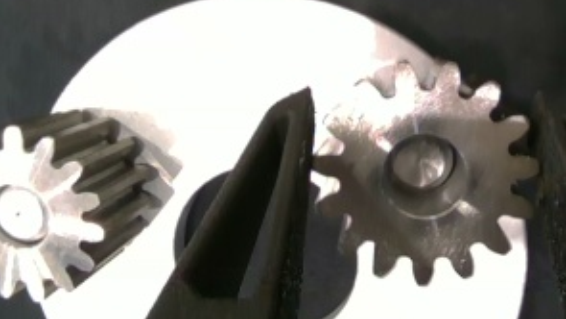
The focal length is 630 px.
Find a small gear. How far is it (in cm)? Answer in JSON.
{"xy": [426, 170], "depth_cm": 11.6}
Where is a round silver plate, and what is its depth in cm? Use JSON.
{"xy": [187, 77], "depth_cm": 15.6}
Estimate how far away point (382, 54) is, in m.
0.147
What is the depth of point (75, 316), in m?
0.175
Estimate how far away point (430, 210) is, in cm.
11.5
